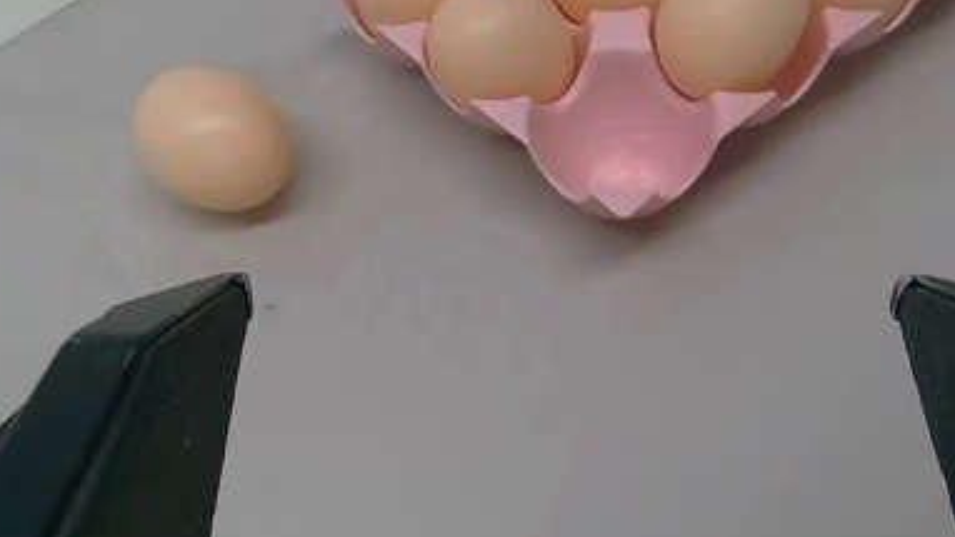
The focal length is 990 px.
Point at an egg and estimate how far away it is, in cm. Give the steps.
Location: (211, 131)
Endpoints: (155, 79), (272, 195)
Size in the image = sqrt((272 - 155)^2 + (195 - 79)^2) = 165 px
True size: about 4.4 cm
Distance from the camera = focal length * true size / size in the image = 990 * 4.4 / 165 = 26.4 cm
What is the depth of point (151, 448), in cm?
7.3
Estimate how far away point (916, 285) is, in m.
0.10
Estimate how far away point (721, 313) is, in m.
0.24
